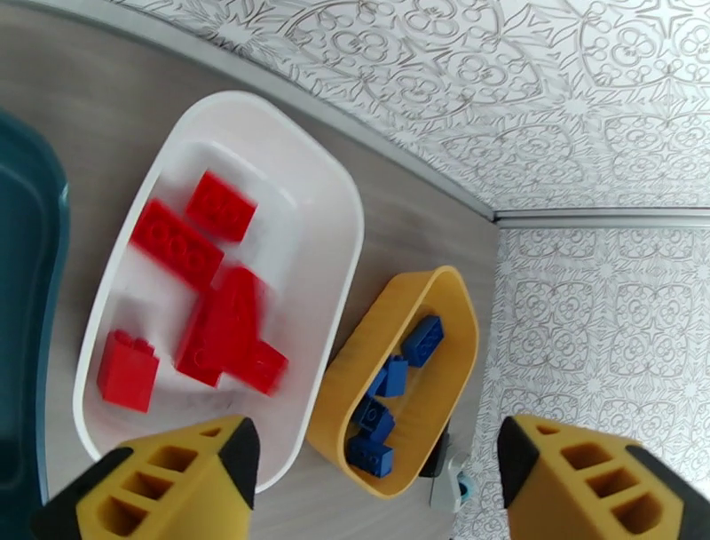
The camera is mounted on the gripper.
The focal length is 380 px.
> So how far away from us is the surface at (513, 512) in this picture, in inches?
I'd say 2.9 in.
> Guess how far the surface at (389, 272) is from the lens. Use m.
Approximately 0.413 m.
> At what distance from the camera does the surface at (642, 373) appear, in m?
It's about 0.499 m away.
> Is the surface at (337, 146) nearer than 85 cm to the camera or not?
yep
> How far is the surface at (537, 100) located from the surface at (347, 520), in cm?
50.7 cm or so.
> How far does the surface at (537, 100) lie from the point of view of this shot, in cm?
It's 28.9 cm away.
